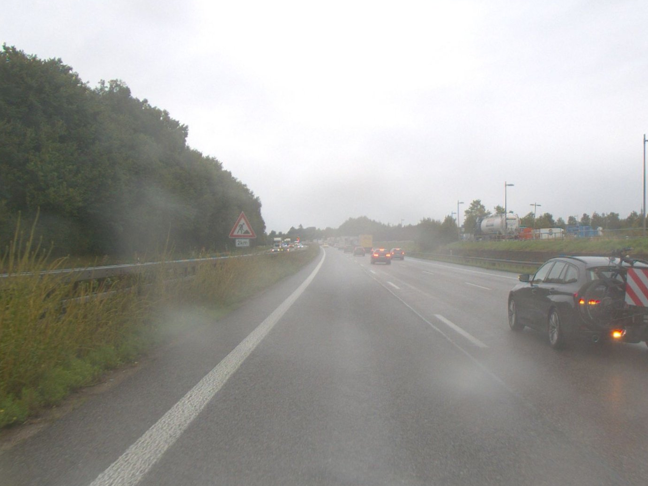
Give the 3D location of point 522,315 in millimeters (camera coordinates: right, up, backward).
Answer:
(3763, -1305, -14165)

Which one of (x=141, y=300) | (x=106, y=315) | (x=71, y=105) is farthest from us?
(x=71, y=105)

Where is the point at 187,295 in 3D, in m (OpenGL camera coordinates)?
(-2.87, -1.07, -16.11)

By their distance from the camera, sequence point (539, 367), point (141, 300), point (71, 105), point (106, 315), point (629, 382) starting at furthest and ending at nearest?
point (71, 105) > point (141, 300) > point (106, 315) > point (539, 367) > point (629, 382)

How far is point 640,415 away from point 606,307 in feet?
10.3

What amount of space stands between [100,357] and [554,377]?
221 inches

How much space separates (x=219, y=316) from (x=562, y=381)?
30.6ft

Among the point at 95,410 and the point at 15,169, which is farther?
the point at 15,169

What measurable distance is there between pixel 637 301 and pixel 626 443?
13.2 ft

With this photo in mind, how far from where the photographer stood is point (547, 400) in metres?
7.75

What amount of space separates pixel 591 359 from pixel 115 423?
6752 mm

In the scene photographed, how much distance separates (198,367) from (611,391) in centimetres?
501

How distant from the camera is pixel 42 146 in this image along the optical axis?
69.8 m

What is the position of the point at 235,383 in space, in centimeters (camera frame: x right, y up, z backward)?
(-100, -153, -869)

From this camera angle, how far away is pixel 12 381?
733 cm

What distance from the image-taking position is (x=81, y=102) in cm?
7829

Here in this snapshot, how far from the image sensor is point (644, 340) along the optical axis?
9772 mm

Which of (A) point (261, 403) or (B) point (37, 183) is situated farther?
(B) point (37, 183)

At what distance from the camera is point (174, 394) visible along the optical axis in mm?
8004

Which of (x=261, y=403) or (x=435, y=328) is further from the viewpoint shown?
(x=435, y=328)

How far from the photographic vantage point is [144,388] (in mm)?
8382

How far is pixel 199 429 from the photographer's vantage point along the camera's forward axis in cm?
651

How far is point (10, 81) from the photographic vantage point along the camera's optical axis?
71.1m
